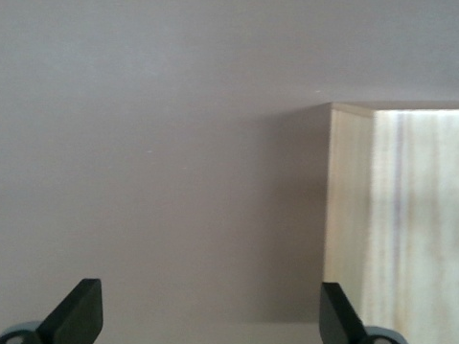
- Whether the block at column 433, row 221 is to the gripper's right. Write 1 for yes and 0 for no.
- 1
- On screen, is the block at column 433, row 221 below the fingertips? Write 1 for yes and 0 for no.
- 0.
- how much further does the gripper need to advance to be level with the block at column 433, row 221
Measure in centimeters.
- 26.9 centimeters more.
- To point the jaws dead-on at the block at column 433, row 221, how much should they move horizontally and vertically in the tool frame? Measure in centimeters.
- Shift 24.4 centimeters right and 3.0 centimeters down.
